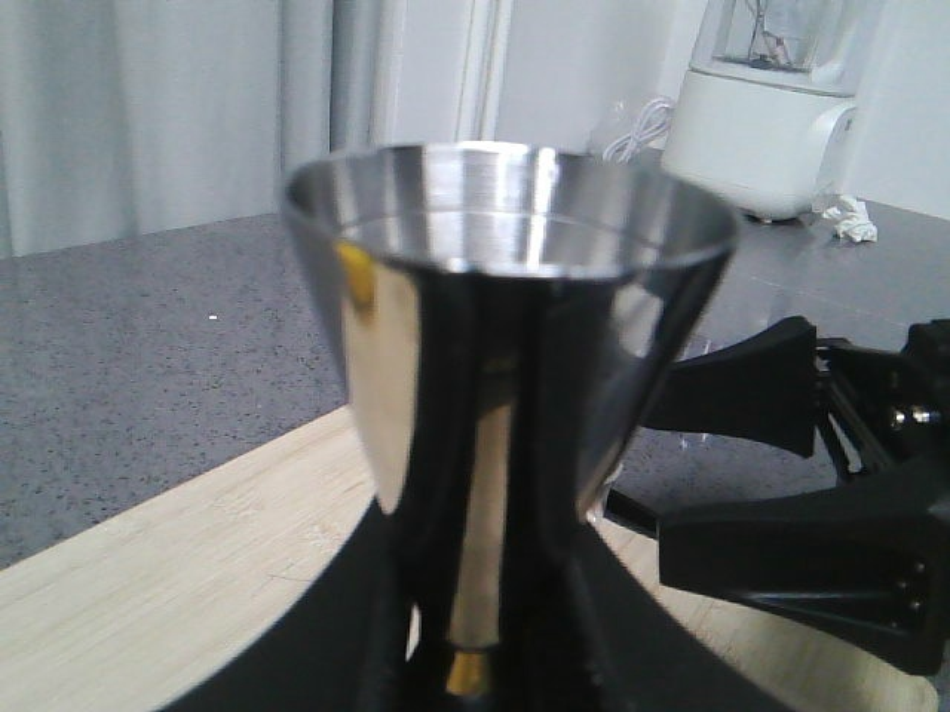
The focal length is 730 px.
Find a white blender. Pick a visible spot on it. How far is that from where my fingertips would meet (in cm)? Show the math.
Where the fingertips would meet: at (473, 533), depth ≈ 11.6 cm
White blender: at (763, 117), depth ≈ 87.7 cm
Ahead = object depth - fingertip depth = 87.7 - 11.6 = 76.1 cm
Right of the fingertips ≈ 34.3 cm
Down from the fingertips ≈ -28.1 cm
Total distance = √(ahead² + right² + down²) = √(76.1² + 34.3² + (-28.1)²) = 88.1 cm
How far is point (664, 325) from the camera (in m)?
0.067
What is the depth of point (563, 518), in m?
0.075
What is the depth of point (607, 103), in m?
1.146
